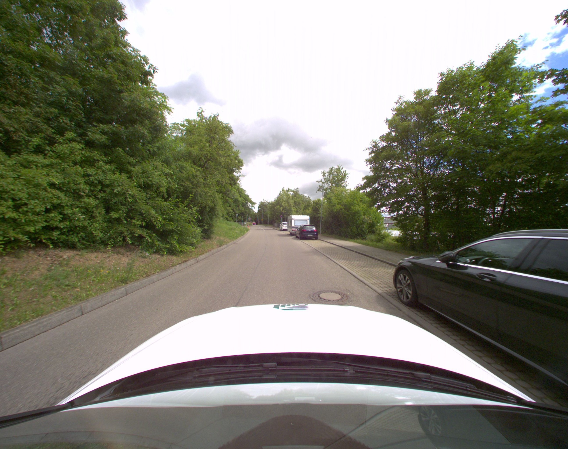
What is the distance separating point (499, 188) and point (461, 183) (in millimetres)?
1040

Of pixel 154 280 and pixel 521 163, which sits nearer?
pixel 154 280

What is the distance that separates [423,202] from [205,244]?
1142 cm

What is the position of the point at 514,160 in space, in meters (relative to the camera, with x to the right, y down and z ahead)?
(6.72, -1.83, 6.30)

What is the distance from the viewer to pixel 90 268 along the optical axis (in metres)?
5.17

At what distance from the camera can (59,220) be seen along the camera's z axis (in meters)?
5.17

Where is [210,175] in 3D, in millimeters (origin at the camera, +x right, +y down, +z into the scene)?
(-3932, -2400, 10797)

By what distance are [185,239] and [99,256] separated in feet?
10.4

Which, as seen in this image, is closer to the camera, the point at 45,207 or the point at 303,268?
the point at 45,207

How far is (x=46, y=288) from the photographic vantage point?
155 inches

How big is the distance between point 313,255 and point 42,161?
9255 millimetres

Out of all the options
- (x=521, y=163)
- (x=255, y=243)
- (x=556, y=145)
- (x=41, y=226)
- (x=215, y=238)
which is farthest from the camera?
(x=255, y=243)

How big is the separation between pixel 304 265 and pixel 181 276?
13.4 ft

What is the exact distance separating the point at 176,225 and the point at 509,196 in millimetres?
12206

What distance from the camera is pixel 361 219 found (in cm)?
1860

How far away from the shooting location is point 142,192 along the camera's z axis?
7.30 meters

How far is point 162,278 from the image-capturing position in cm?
615

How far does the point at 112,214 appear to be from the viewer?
643 cm

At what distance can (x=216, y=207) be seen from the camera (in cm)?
1258

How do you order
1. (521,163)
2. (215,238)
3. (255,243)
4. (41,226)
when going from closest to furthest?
(41,226) → (521,163) → (215,238) → (255,243)

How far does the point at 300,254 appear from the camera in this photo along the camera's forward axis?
35.6 feet

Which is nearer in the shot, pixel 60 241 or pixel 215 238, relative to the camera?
pixel 60 241

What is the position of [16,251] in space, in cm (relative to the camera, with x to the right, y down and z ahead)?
(-562, 57, 440)
